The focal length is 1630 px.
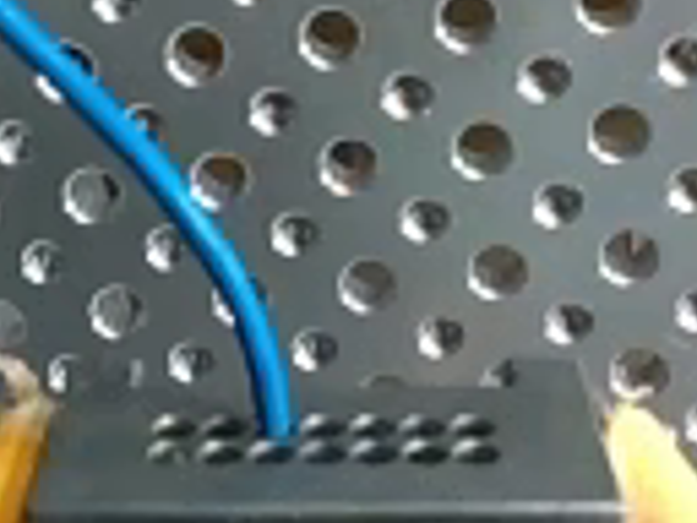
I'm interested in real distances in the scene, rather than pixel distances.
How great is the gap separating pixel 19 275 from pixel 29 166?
19 millimetres

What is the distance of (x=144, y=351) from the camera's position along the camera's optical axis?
261 millimetres

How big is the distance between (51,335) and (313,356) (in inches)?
1.66

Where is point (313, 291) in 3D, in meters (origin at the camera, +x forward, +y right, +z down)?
(0.255, -0.006, 0.005)

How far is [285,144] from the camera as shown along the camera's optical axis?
24.6 centimetres

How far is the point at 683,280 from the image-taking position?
0.252 metres

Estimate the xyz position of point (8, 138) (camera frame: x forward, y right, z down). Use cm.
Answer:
(25.1, -5.3, -1.9)

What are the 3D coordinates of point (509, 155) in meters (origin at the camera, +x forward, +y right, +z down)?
(0.248, 0.024, -0.016)

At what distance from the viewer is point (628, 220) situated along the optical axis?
0.815 ft

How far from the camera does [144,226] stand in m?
0.252

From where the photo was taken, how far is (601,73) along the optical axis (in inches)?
9.44

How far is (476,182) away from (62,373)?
74 millimetres

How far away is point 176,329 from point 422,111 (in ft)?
0.174

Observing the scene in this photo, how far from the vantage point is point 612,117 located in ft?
0.806

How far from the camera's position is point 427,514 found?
0.115 metres

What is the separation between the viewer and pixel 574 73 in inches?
9.45
